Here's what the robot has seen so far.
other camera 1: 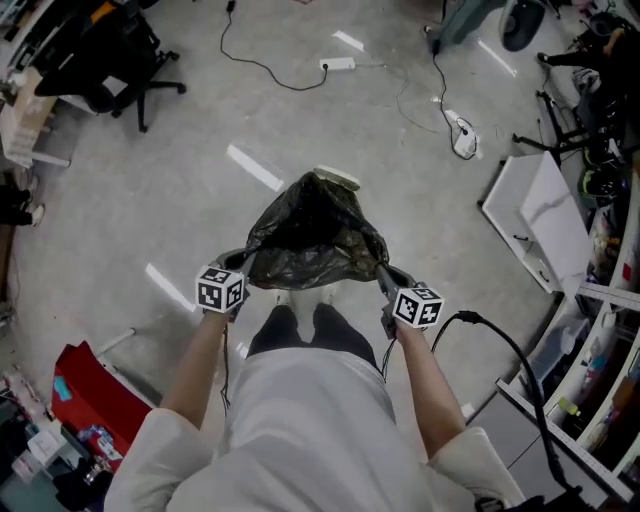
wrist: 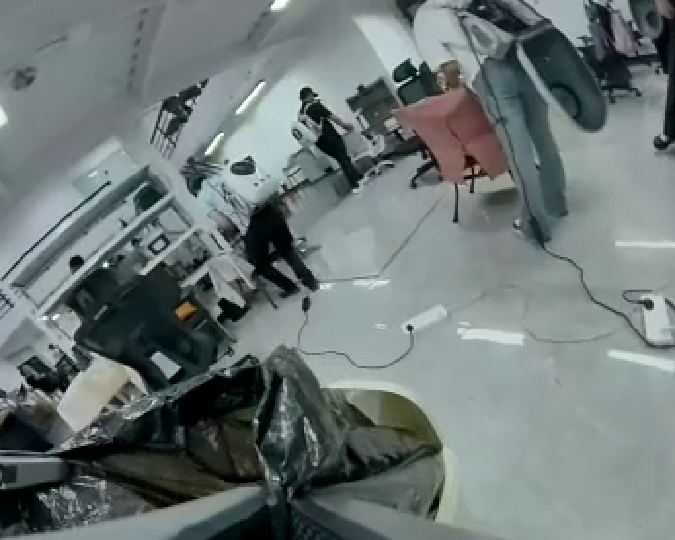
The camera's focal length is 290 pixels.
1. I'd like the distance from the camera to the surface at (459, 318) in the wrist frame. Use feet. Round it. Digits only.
5
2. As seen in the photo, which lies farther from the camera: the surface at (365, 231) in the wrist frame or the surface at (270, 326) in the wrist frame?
surface at (365, 231) in the wrist frame
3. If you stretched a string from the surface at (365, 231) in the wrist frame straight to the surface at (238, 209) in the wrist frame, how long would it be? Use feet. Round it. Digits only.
5
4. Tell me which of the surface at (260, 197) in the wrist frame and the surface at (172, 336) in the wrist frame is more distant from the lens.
surface at (260, 197) in the wrist frame
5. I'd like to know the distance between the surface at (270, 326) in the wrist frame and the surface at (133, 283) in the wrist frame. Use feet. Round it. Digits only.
5
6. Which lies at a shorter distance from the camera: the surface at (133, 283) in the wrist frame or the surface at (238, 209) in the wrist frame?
surface at (133, 283) in the wrist frame
